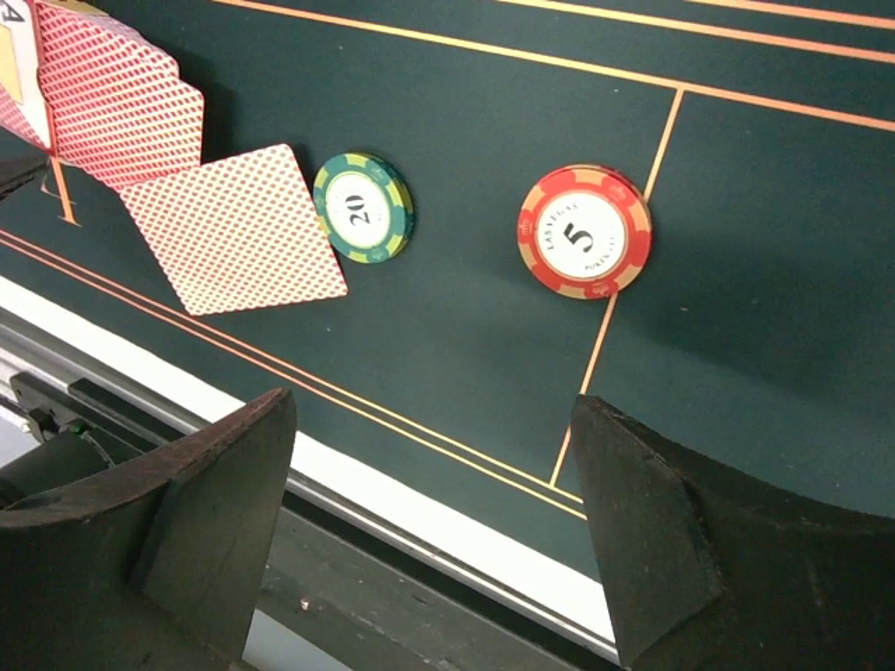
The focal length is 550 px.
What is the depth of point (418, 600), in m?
0.309
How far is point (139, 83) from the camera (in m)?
0.206
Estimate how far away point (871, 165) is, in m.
0.129
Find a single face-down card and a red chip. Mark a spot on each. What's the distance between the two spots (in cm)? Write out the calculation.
Single face-down card: at (234, 228), depth: about 22.2 cm
Red chip: at (586, 231), depth: about 16.1 cm
Gap in the image plane: about 12.7 cm
Depth gap = 22.2 - 16.1 = 6.1 cm
Total distance = sqrt(gap in the image plane^2 + depth gap^2) = sqrt(12.7^2 + 6.1^2) = 14.1 cm
